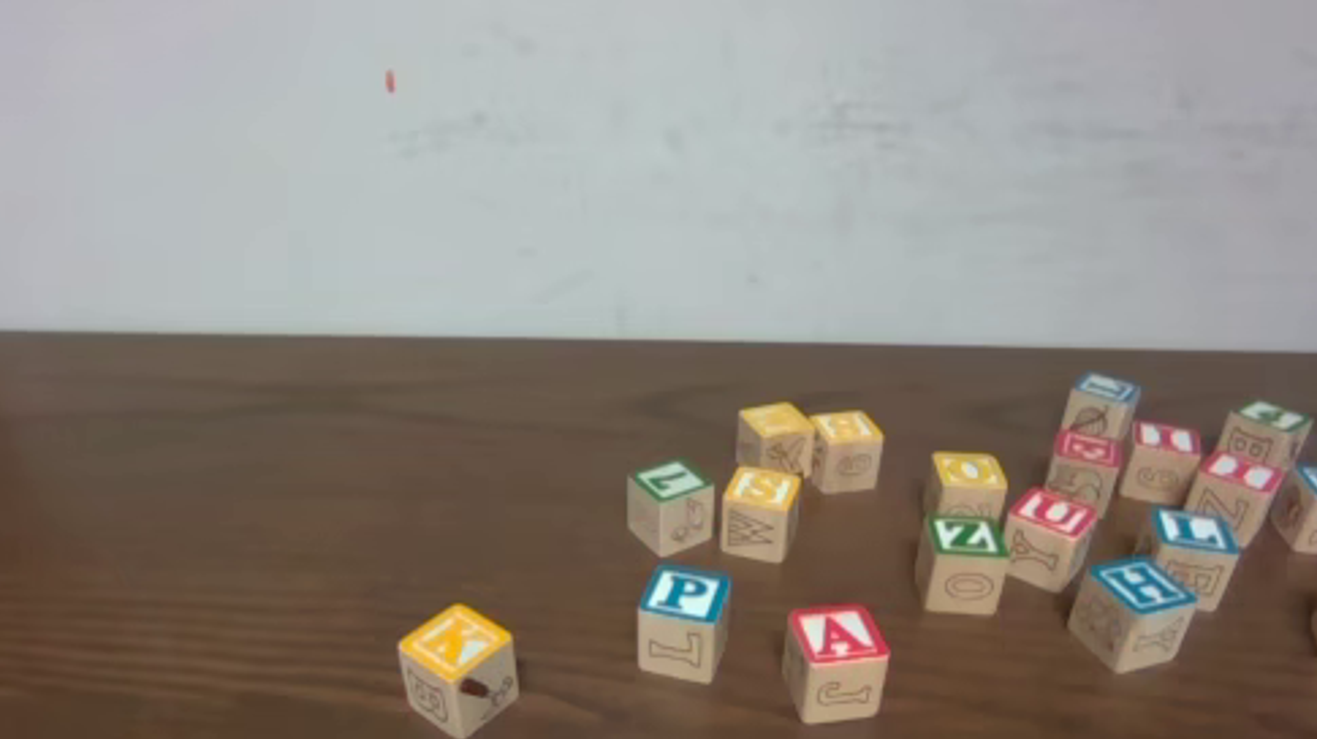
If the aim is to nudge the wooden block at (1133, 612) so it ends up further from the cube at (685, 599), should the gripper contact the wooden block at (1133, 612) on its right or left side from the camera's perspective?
left
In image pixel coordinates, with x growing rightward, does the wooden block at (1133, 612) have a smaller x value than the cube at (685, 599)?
no
